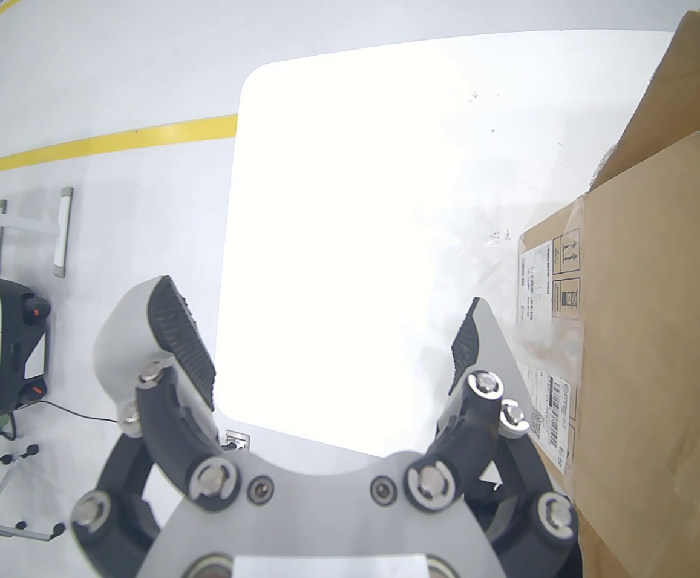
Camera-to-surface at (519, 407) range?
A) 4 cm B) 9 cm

B

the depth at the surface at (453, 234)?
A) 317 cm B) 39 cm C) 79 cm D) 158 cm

B

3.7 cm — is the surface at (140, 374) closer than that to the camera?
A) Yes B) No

B

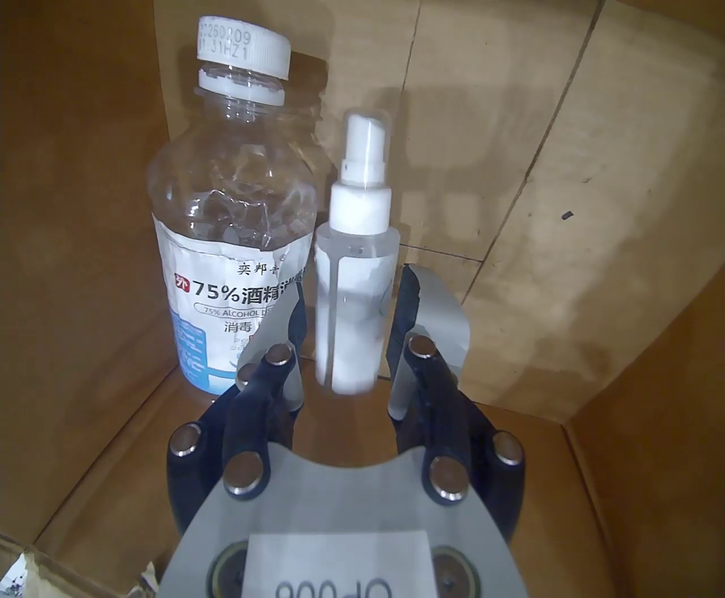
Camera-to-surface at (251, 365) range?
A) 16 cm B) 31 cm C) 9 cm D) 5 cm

C

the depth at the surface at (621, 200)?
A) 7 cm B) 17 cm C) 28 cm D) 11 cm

D

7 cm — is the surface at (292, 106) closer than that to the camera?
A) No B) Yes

A

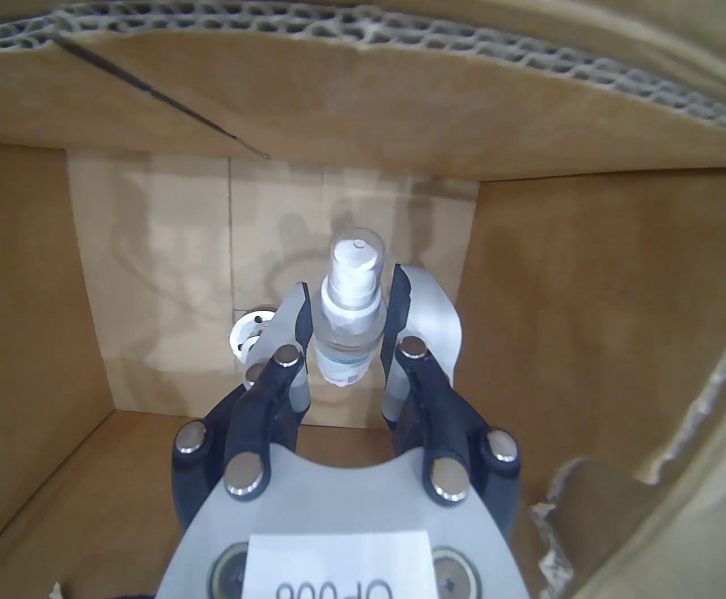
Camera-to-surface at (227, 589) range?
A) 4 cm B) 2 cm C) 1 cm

A

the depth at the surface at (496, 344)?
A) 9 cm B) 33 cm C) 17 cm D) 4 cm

C

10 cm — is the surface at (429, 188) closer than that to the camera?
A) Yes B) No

B

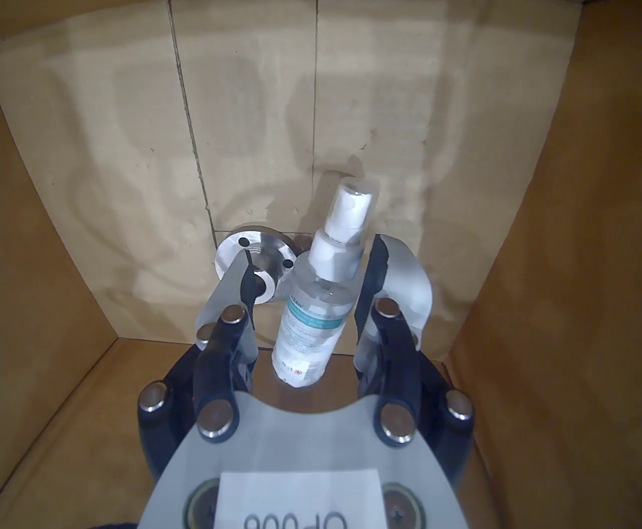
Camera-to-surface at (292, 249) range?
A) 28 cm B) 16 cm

B

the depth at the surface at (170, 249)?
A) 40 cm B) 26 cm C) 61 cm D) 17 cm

D

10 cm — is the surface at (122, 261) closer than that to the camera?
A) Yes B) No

B

